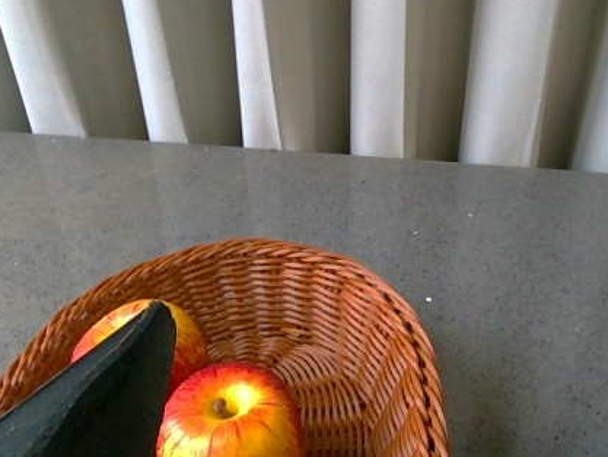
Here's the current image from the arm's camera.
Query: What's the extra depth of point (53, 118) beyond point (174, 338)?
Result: 63.0 centimetres
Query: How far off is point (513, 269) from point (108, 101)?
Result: 53.0 centimetres
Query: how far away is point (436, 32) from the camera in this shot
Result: 59.2 centimetres
